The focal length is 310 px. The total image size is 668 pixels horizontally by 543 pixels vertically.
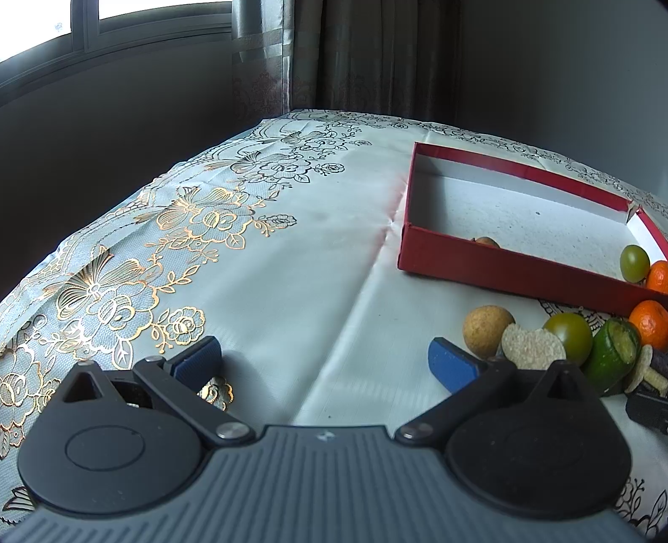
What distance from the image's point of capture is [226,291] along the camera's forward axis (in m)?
0.185

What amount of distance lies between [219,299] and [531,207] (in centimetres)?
30.7

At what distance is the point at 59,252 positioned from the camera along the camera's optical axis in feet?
0.691

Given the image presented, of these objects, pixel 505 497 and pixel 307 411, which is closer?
pixel 505 497

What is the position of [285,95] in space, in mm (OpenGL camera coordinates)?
(-105, 387, -608)

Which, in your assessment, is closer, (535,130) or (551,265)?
(551,265)

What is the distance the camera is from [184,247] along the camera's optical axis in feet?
0.720

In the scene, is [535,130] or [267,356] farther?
[535,130]

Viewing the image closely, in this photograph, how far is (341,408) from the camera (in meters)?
0.130

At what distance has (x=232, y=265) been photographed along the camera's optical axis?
0.669 feet

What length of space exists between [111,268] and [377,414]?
0.684ft

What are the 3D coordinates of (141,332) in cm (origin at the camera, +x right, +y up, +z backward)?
(-11.0, -3.5, -15.3)

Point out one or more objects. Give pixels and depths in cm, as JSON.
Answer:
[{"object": "floral tablecloth", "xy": [249, 258], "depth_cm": 21.0}]

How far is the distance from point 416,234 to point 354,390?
3.74 inches

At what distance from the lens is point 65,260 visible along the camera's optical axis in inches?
7.91

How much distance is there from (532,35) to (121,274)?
1380mm

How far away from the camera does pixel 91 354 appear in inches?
5.38

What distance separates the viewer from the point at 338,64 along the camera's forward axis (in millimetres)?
604
